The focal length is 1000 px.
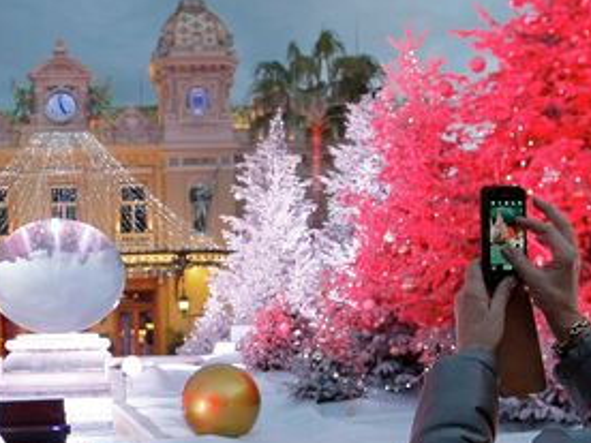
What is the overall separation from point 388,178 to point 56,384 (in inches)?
233

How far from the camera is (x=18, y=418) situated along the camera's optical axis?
11160 mm

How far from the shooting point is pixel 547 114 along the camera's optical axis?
1370 cm

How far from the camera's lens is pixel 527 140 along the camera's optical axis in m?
13.4

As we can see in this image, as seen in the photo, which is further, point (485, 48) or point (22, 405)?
point (485, 48)

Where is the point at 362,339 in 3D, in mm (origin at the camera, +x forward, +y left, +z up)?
(16725, -1098, -1978)

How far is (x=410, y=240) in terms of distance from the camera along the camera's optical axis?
48.7 feet

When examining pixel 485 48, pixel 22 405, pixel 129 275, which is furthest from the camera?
pixel 129 275

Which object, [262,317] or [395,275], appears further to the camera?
[262,317]

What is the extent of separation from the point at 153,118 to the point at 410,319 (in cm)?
3141

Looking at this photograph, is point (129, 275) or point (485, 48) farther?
point (129, 275)

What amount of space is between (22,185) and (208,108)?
916cm

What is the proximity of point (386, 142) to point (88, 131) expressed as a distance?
91.2 feet

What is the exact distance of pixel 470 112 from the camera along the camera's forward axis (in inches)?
557

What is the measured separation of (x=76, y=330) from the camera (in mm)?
16025

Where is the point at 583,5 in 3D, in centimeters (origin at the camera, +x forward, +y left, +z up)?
(1326, -357, 269)

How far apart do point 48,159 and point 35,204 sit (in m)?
3.22

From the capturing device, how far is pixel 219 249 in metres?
37.9

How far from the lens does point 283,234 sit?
27562 mm

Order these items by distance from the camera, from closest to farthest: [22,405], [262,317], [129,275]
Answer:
[22,405] → [262,317] → [129,275]

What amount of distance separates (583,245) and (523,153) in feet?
4.63

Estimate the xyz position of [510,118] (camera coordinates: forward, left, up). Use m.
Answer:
(13.52, -2.76, 1.31)

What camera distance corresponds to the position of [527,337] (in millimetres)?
1711
